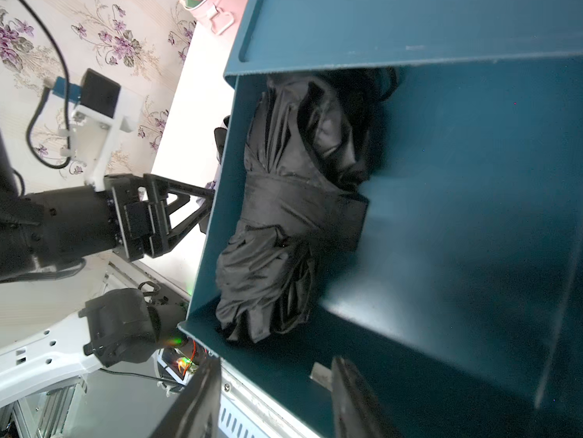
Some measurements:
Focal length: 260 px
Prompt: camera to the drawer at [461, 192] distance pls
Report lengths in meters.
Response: about 0.143m

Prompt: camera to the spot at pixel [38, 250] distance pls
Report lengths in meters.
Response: about 0.184m

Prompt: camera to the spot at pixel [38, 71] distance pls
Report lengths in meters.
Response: about 0.443m

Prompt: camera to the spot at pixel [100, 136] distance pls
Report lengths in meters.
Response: about 0.220m

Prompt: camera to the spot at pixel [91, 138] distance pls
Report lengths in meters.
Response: about 0.211m

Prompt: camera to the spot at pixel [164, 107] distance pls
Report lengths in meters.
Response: about 0.638m

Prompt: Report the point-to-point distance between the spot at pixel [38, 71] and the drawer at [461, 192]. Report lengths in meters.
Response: about 0.667m

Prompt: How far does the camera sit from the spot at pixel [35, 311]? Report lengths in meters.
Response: about 0.516m

